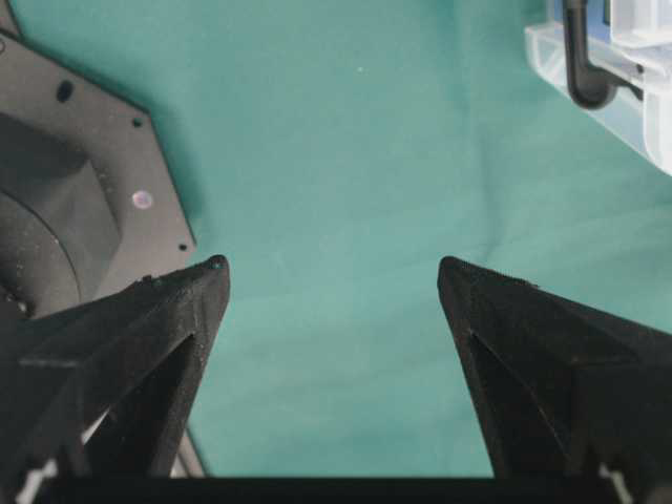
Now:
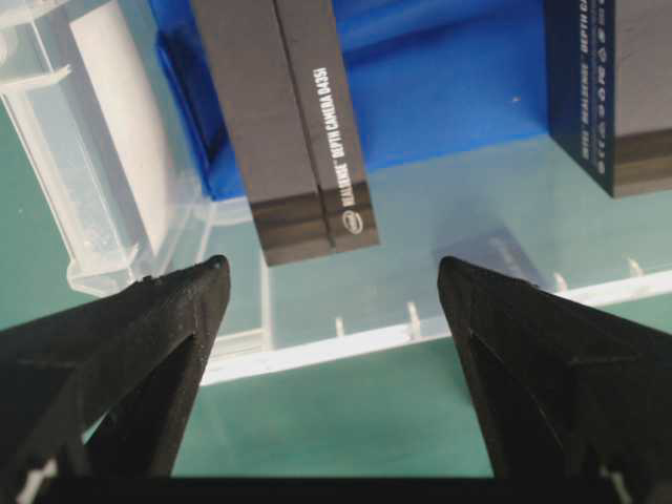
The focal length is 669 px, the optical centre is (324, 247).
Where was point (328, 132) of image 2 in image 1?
out of view
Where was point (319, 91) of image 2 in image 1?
out of view
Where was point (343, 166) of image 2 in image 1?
out of view
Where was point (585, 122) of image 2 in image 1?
out of view
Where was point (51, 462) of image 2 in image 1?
on the gripper
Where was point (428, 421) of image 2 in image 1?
out of view
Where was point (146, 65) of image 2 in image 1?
out of view
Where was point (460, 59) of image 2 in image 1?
out of view
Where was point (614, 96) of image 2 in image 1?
out of view
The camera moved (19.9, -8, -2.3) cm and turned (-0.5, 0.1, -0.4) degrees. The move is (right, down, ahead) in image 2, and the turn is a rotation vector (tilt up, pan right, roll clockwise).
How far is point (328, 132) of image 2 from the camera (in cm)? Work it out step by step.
Same point in image 1: out of view, so can't triangulate
Estimated depth ≈ 27.6 cm
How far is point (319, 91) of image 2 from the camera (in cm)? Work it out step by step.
Same point in image 1: out of view, so can't triangulate
Estimated depth ≈ 26.7 cm
